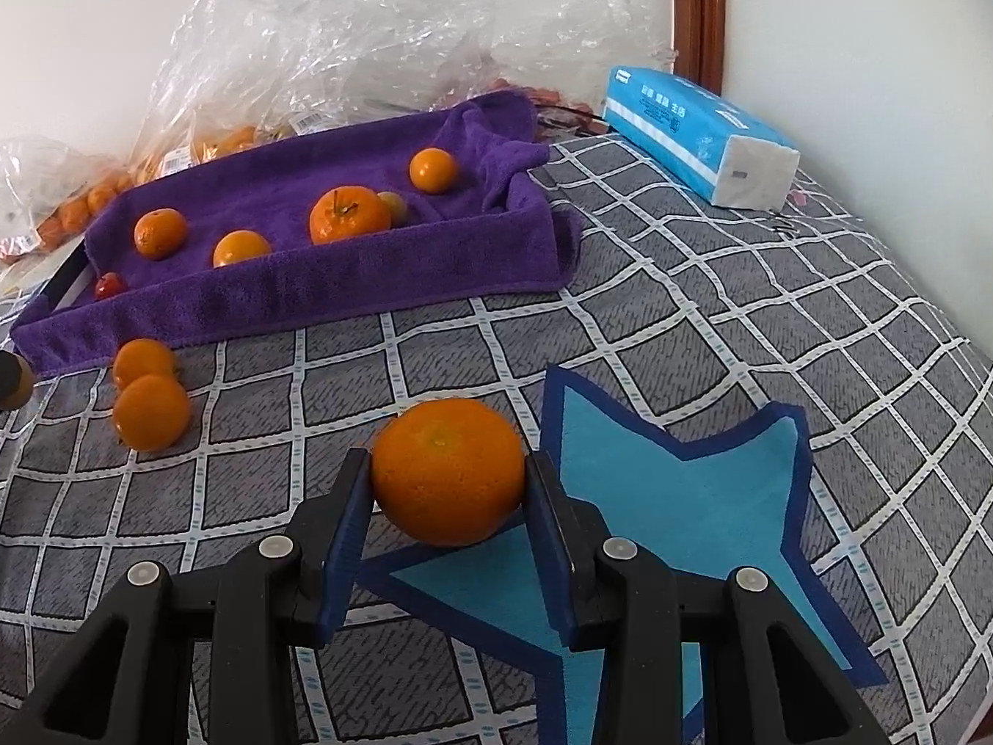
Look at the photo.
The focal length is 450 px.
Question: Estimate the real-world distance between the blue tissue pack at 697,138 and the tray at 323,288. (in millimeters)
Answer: Roughly 251 millimeters

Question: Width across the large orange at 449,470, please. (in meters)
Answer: Roughly 0.037 meters

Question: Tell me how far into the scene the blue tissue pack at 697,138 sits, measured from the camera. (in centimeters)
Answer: Roughly 24.2 centimeters

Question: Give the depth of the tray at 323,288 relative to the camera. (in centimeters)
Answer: Roughly 19.9 centimeters

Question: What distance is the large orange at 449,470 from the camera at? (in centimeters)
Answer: Roughly 10.0 centimeters

